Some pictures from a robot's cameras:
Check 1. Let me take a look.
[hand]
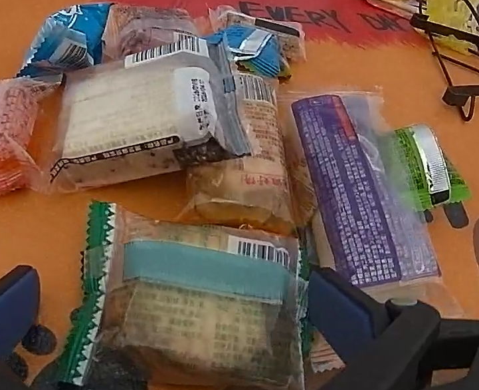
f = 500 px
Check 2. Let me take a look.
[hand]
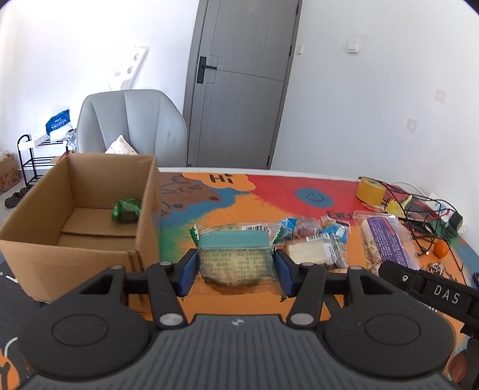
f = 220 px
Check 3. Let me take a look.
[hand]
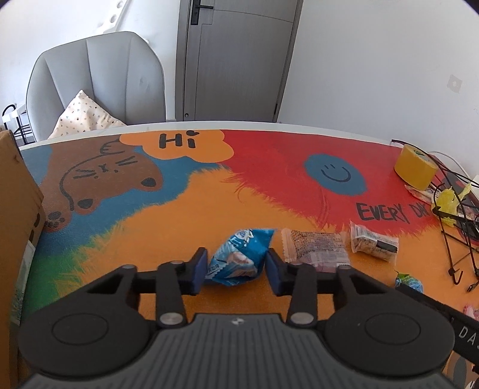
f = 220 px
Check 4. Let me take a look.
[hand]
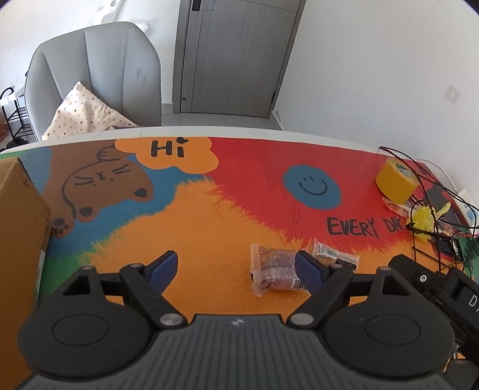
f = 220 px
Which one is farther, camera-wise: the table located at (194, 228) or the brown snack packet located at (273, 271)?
the table
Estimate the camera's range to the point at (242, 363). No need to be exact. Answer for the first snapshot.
0.14 meters
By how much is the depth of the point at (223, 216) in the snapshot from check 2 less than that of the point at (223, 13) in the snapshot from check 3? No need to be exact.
0.76 meters
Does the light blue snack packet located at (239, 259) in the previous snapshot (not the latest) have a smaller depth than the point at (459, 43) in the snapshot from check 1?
yep
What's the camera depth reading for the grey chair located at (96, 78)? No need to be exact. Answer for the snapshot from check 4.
0.54 meters
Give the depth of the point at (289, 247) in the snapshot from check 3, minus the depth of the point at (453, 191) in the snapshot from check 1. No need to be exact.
-0.05 meters
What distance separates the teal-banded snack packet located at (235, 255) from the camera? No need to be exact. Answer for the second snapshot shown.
0.13 meters
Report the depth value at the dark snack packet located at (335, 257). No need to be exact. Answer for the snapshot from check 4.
0.21 meters
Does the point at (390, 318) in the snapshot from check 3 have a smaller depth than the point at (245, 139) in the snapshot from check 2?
yep
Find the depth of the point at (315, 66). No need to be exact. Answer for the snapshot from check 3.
1.15 meters
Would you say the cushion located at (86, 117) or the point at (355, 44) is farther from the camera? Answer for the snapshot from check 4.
the point at (355, 44)
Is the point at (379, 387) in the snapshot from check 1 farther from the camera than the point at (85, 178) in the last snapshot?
nope
